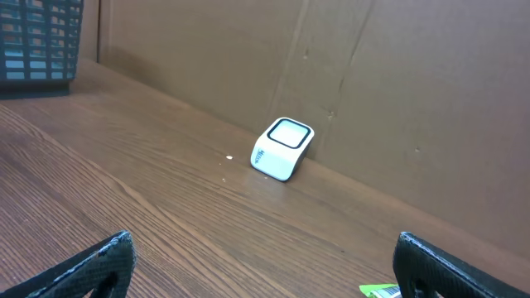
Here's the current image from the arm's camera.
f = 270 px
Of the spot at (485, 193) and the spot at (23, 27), the spot at (23, 27) is higher.
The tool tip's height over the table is 0.19 m.
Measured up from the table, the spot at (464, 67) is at 0.29 m.
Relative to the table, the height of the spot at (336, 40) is 0.27 m.
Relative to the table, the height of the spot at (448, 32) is 0.33 m.
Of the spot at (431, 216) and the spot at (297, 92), the spot at (431, 216) is lower.
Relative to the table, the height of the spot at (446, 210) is 0.02 m.
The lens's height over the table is 0.26 m.
